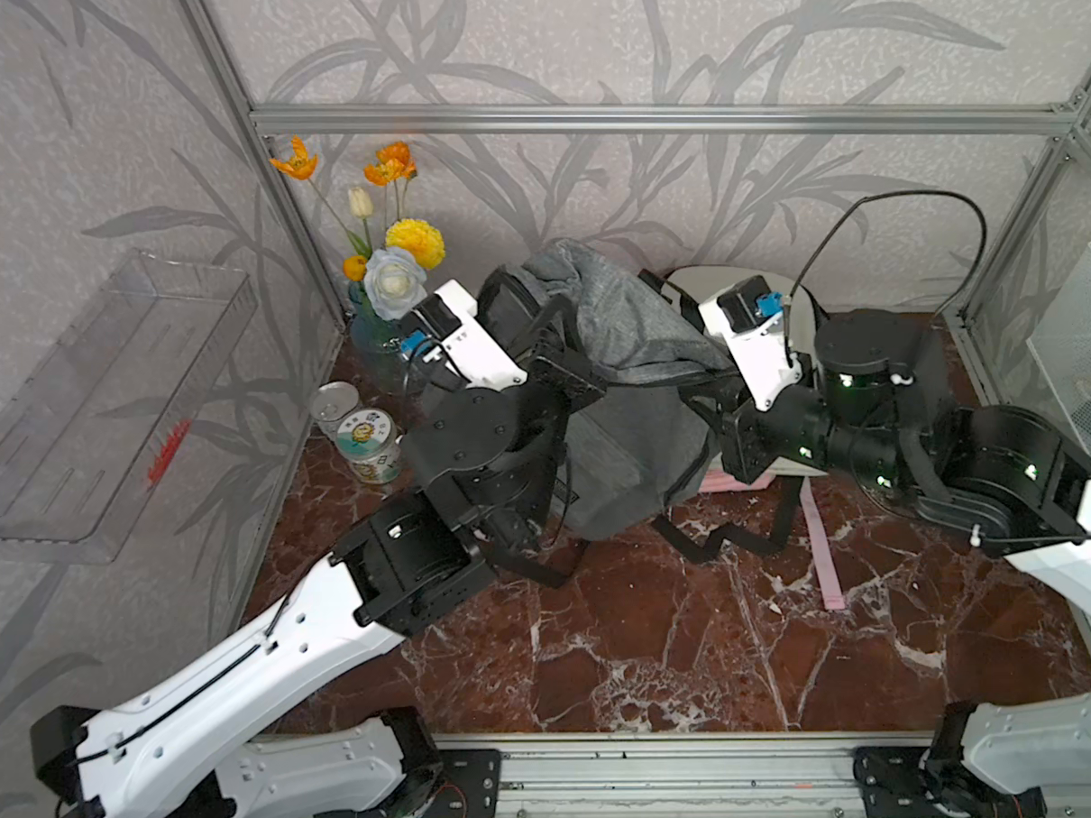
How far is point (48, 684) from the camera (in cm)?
65.2
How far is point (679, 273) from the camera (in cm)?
116.2
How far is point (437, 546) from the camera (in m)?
0.434
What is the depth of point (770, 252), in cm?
118.6
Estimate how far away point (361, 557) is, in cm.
42.9
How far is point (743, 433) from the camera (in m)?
0.482
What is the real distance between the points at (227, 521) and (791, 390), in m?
0.846
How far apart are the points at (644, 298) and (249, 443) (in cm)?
76.5
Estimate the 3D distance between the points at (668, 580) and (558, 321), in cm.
49.5
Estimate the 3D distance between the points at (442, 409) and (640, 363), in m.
0.195
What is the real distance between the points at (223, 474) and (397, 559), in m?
0.663
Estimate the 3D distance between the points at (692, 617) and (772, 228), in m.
0.650
